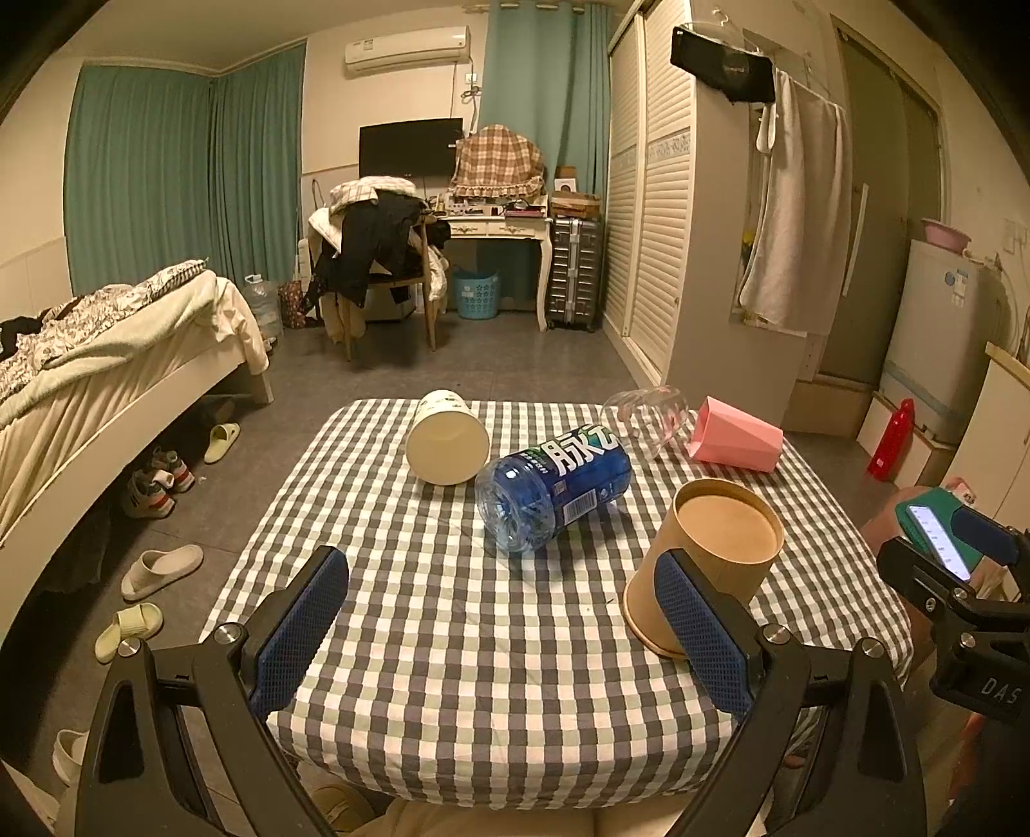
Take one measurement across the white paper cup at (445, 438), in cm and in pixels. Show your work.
Physical size: about 7.3 cm
Opposite edges: (409, 467), (476, 415)
Size in the image = sqrt((476 - 409)^2 + (467 - 415)^2) = 85 px
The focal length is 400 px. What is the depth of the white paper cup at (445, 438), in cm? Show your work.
Depth = focal length * physical size / size in the image = 400 * 7.3 / 85 = 34.4 cm
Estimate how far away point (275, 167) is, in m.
2.256
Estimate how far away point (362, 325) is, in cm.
199.9
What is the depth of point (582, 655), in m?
0.213
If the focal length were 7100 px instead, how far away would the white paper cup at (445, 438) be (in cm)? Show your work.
Depth = focal length * physical size / size in the image = 7100 * 7.3 / 85 = 609.8 cm
